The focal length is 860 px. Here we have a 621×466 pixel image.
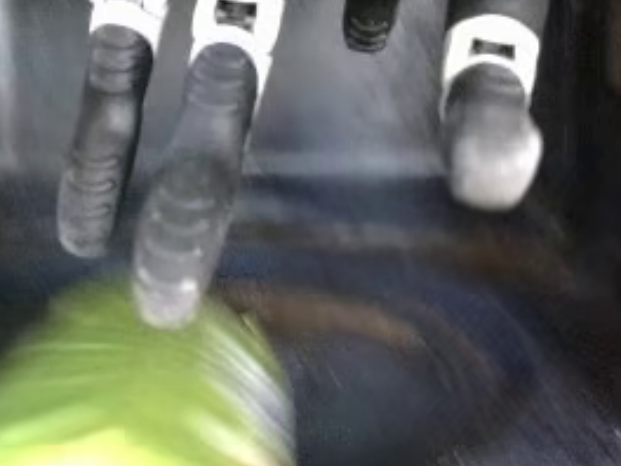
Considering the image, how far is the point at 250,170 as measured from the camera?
436 millimetres

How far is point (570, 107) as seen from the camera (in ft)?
1.260

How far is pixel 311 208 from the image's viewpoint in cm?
42.5

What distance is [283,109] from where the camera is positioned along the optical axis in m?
0.428

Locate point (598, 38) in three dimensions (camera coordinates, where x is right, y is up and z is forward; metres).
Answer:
(0.117, 0.075, 0.330)

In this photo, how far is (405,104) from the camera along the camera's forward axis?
41.9 centimetres

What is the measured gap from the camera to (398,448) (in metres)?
0.222

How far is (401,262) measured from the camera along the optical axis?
1.259ft

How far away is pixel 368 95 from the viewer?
42.0 cm

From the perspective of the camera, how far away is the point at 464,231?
1.346ft

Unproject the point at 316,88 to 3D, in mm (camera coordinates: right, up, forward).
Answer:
(3, 71, 422)

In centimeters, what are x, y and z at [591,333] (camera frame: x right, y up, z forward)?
(9.4, -3.6, 28.4)
